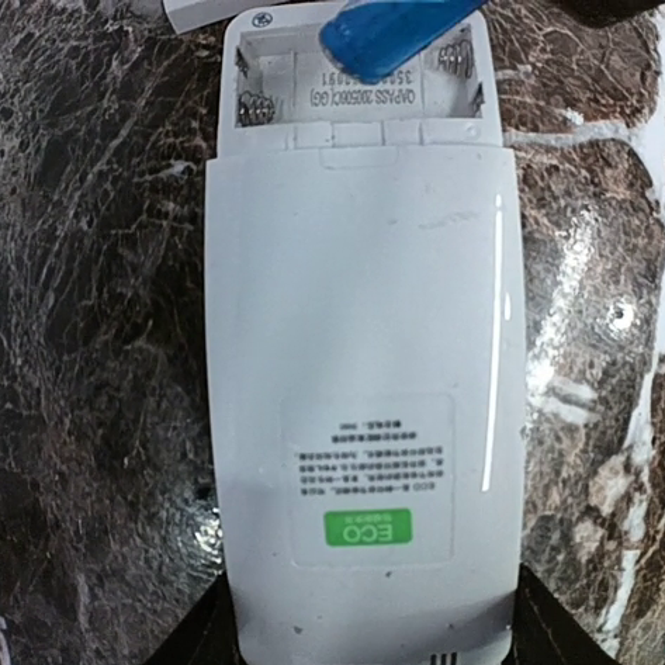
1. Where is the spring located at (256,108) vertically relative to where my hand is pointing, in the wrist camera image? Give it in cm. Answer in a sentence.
It's 9.3cm up.
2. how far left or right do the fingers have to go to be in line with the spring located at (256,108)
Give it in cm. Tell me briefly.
Estimate: 2.3cm to the left.
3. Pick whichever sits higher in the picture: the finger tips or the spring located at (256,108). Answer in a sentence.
In the picture, the spring located at (256,108) appears higher than the finger tips.
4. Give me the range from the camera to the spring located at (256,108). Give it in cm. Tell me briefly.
Roughly 8.4cm from the viewpoint.
